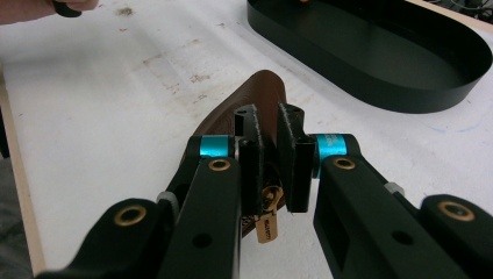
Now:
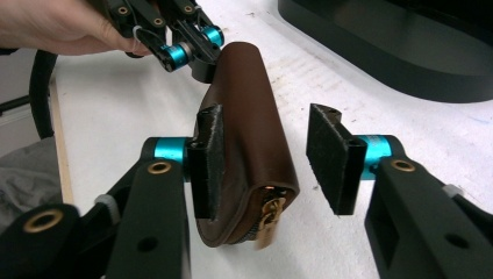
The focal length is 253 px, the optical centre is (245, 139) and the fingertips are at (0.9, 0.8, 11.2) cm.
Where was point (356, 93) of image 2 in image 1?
[328, 106]
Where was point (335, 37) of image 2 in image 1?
[305, 51]
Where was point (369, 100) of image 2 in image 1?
[340, 113]
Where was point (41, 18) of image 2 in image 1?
out of view
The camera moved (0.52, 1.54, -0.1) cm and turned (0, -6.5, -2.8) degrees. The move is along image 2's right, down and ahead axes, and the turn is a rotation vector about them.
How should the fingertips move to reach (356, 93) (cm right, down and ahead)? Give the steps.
Match in image 1: (328, 106)
Lens distortion: small
With the camera's turn undone = (328, 106) rotated by (0, 6.5, 2.8) degrees = (363, 109)
Shift in y = 109 - 93 = 16 px
Pixels from centre = 109 - 139 = -30 px
Depth = (focal length × move down - pixels from centre × move ahead) / shift = (253 × 1.54 - (-30) × (-0.1)) / 16 = (389.62 - 3) / 16 = 386.62 / 16 = 24.2 cm
Right of the camera = (x - centre x) × depth / focal length = (356 - 245) × 24.2 / 253 = 10.6 cm
Down from the camera = (y - centre y) × depth / focal length = (93 - 139) × 24.2 / 253 = -4.4 cm
Offset = (right, down, depth) - fingertips = (10.6, -4.4, 24.2) - (0.9, 0.8, 11.2) = (9.7, -5.2, 13.0) cm
Would the fingertips close on that exact spot? no
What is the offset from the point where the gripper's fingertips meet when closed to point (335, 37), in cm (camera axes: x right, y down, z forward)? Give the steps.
Match in image 1: (305, 51)
Lens distortion: small
With the camera's turn undone = (305, 51) rotated by (0, 6.5, 2.8) degrees = (341, 52)
Shift in y = 52 - 37 = 15 px
Pixels from centre = 52 - 139 = -87 px
Depth = (focal length × move down - pixels from centre × move ahead) / shift = (253 × 1.54 - (-87) × (-0.1)) / 15 = (389.62 - 8.7) / 15 = 380.92 / 15 = 25.4 cm
Right of the camera = (x - centre x) × depth / focal length = (335 - 245) × 25.4 / 253 = 9.0 cm
Down from the camera = (y - centre y) × depth / focal length = (37 - 139) × 25.4 / 253 = -10.2 cm
Offset = (right, down, depth) - fingertips = (9.0, -10.2, 25.4) - (0.9, 0.8, 11.2) = (8.1, -11.0, 14.2) cm
Would the fingertips close on that exact spot? no
